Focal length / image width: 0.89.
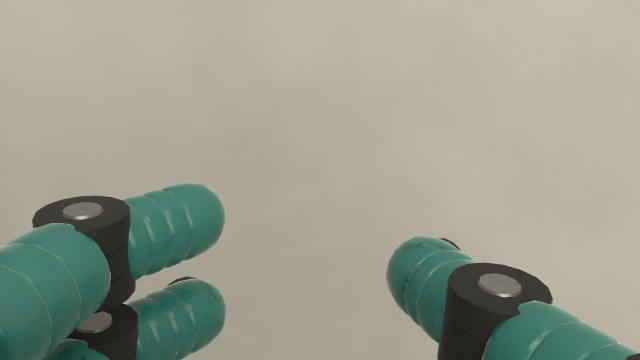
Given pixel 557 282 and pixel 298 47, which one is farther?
pixel 557 282

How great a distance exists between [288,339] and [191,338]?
0.844ft

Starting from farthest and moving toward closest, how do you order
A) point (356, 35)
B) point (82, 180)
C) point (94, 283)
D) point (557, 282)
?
point (557, 282) > point (82, 180) > point (356, 35) > point (94, 283)

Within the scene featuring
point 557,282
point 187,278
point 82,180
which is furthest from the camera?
point 557,282

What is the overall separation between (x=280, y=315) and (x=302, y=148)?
0.11 meters

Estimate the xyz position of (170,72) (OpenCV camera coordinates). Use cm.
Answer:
(-8.0, -5.8, 30.7)

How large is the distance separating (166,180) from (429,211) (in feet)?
0.51

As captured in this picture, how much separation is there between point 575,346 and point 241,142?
0.25 meters

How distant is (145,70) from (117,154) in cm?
5.1

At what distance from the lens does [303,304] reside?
35.8 cm

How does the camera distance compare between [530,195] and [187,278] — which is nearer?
[187,278]

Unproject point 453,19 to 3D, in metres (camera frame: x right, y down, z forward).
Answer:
(0.071, -0.085, 0.303)

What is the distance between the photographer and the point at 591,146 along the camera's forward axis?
1.079 feet

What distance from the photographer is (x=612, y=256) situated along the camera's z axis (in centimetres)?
35.4

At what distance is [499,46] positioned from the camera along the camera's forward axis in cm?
30.8

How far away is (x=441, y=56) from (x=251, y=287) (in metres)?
0.18

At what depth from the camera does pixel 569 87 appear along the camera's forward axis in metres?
0.32

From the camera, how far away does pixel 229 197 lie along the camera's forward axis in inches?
13.09

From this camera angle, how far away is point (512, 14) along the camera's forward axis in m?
0.30

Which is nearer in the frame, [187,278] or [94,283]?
[94,283]

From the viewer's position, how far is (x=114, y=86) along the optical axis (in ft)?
1.01

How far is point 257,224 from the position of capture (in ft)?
1.11

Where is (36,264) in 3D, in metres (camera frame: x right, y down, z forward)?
(-0.042, 0.012, 0.084)
